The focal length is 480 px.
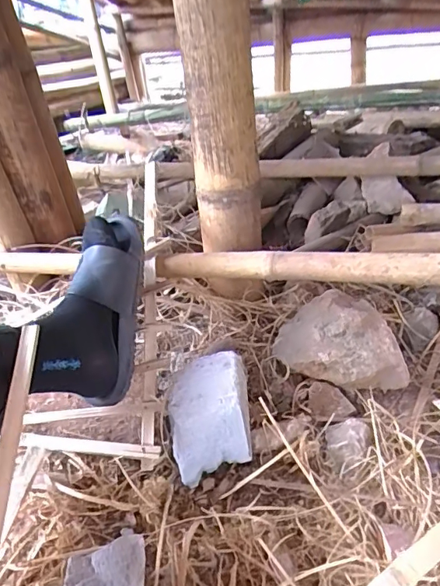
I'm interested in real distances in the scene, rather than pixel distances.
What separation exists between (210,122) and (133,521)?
22.18 inches

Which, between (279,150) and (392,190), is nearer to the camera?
(392,190)

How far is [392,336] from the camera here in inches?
28.10

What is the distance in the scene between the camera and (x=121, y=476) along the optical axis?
60.5cm

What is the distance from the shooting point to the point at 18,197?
3.140 ft

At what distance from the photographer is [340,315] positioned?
725 millimetres

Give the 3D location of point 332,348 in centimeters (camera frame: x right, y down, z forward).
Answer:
(16.1, 8.0, 68.9)

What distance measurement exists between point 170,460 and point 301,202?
884 millimetres

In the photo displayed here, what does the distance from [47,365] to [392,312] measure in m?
0.600

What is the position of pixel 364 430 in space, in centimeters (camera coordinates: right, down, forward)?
(18.5, 17.6, 61.0)

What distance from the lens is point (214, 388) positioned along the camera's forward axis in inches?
24.82

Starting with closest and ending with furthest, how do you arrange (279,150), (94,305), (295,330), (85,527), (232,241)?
(85,527) < (94,305) < (295,330) < (232,241) < (279,150)

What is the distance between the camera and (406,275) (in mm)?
630

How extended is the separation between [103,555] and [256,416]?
0.913ft

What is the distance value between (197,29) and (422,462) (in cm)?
66.3

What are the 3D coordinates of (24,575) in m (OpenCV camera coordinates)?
(-0.204, 0.295, 0.485)

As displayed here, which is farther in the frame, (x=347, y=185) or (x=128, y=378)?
(x=347, y=185)

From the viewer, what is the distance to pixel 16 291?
1.022m

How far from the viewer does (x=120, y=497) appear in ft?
1.909

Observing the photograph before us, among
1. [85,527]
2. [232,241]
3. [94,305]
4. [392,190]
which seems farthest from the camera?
[392,190]

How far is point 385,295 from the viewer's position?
0.922 metres

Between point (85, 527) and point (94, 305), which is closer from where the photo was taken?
point (85, 527)

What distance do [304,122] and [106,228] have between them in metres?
1.065
